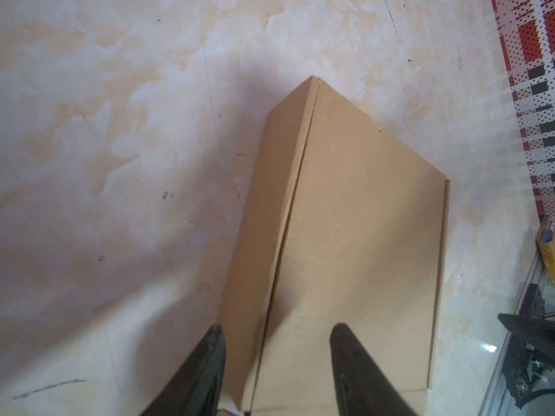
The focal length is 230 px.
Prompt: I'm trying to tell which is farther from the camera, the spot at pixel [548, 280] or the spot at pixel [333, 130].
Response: the spot at pixel [548, 280]

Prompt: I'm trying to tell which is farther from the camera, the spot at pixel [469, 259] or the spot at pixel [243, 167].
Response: the spot at pixel [469, 259]

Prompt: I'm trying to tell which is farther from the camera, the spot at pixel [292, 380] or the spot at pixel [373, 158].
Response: the spot at pixel [373, 158]

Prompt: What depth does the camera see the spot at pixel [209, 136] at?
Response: 14.5 cm

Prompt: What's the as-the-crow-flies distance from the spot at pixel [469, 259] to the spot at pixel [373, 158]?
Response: 28.7 cm

